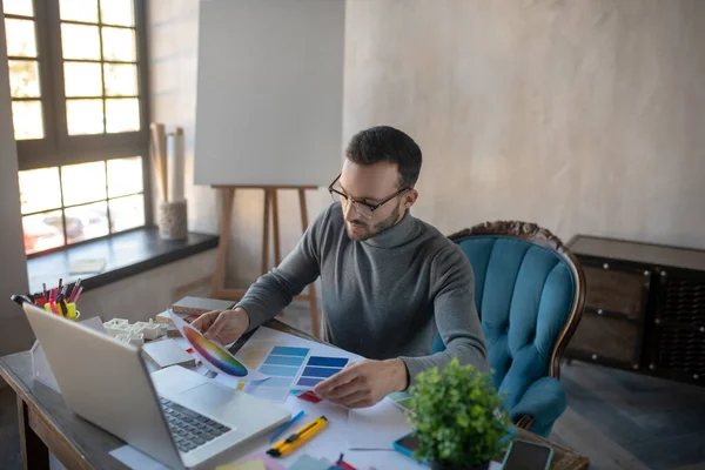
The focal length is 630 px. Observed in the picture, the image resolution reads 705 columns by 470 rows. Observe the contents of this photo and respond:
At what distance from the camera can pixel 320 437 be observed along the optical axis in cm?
115

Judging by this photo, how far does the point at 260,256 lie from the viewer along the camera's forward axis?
12.7 ft

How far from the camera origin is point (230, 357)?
1.39 metres

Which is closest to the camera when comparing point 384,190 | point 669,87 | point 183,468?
point 183,468

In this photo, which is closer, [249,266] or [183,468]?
[183,468]

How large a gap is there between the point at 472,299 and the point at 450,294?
63 mm

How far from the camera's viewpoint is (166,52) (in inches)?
144

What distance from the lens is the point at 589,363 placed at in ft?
9.77

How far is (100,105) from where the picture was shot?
11.2 ft

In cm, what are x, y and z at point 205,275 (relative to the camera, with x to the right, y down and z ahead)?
(-86, 24, 367)

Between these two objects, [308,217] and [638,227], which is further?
[308,217]

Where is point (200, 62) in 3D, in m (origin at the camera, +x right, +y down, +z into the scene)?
(-0.74, -0.84, 3.06)

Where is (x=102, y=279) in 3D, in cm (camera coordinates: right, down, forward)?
(-118, 21, 298)

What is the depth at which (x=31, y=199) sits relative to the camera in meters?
3.09

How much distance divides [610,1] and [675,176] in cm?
86

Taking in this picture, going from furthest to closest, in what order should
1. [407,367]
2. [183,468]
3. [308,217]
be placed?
1. [308,217]
2. [407,367]
3. [183,468]

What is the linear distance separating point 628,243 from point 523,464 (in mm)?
2204

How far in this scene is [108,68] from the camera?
344cm

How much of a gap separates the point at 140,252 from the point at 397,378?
7.83ft

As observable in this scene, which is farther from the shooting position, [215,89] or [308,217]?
[308,217]

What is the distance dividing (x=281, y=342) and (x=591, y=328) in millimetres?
1768

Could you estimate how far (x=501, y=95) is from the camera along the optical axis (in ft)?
10.3

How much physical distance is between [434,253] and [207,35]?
6.45 feet
